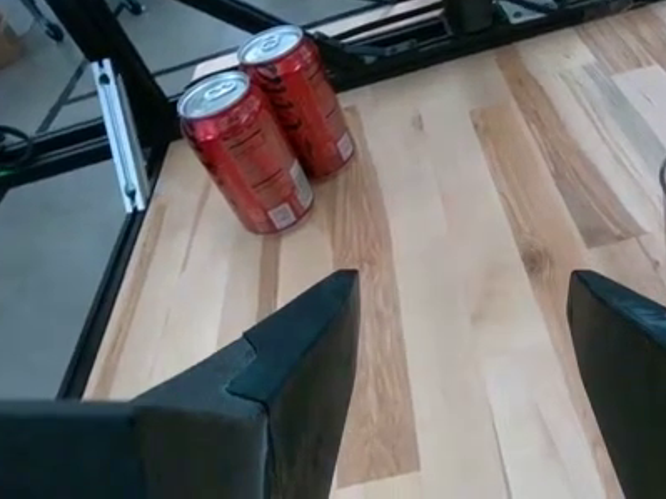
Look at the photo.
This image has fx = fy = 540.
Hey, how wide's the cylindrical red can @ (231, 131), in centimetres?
6.1 centimetres

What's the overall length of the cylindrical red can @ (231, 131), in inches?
5.1 inches

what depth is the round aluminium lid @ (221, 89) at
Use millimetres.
389 millimetres

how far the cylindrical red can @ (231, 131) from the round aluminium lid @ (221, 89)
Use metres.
0.037 metres

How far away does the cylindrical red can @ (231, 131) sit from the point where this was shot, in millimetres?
375 millimetres

